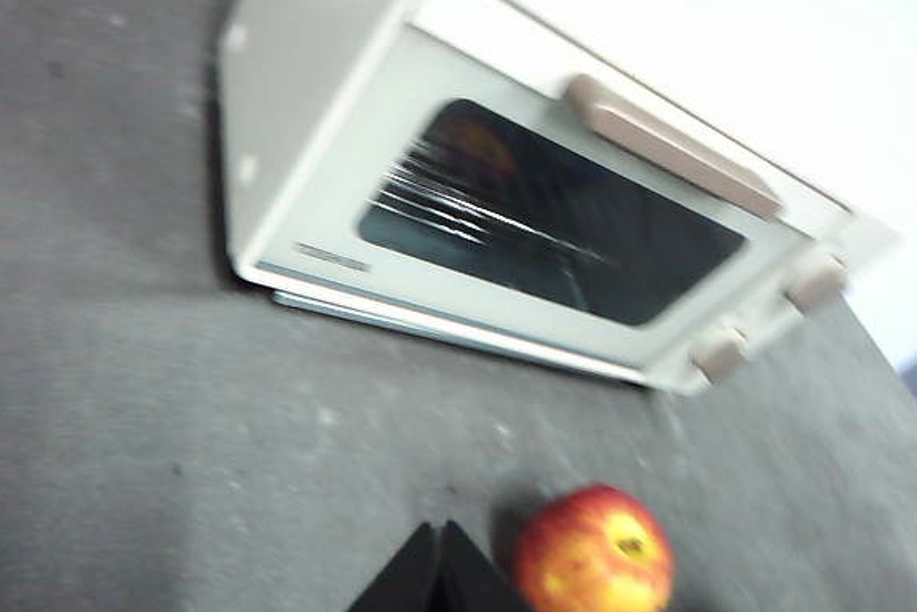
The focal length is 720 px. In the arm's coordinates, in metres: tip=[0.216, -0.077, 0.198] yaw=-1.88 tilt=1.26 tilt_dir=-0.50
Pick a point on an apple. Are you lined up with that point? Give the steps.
Apple: at (596, 563)
Going straight down, the gripper lands: below the image
Gap right in the image ≈ 0.159 m
Gap up in the image ≈ 0.122 m
Image right, in the arm's axes = (cos(yaw), sin(yaw)) = (cos(-1.88), sin(-1.88)) = (-0.304, -0.953)
Image up, in the arm's axes = (-sin(yaw), cos(yaw)) = (0.953, -0.304)
Move = gap right × image right + gap up × image up = 0.159 × (-0.304, -0.953) + 0.122 × (0.953, -0.304) = (0.068, -0.189) m
Goal = tip + move = (0.216, -0.077) + (0.068, -0.189) = (0.284, -0.266) m
Distance to move = √(0.068² + (-0.189)²) = 0.201 m
Lined up (within 0.02 m)? 0.201 ≥ 0.02, so no
